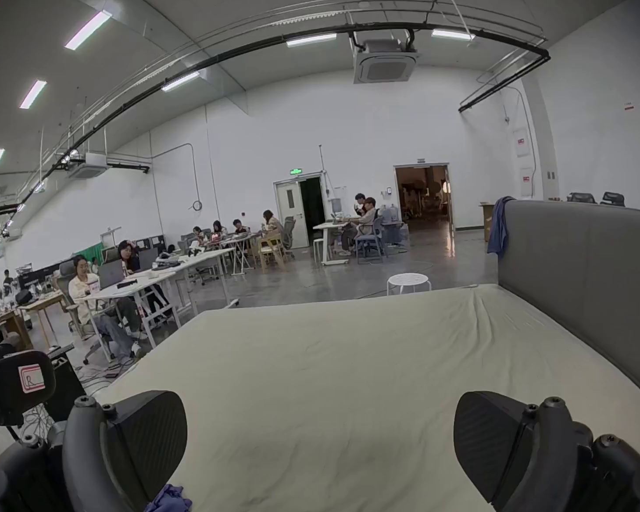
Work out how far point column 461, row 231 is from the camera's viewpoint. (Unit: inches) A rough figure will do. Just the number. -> 266
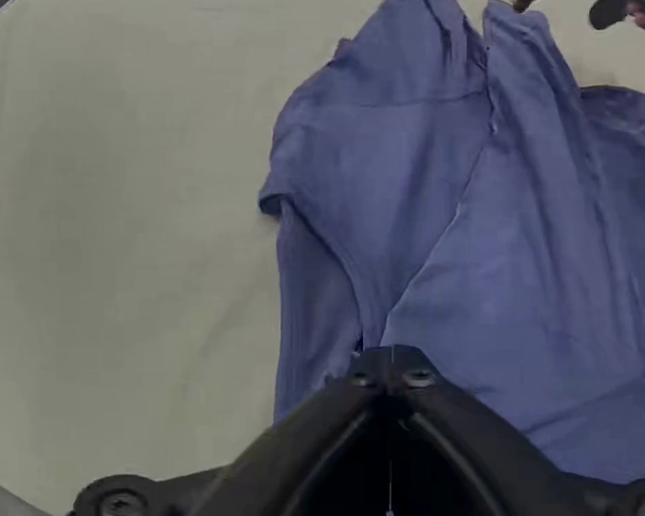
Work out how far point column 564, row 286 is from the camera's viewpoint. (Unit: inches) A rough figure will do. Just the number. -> 8
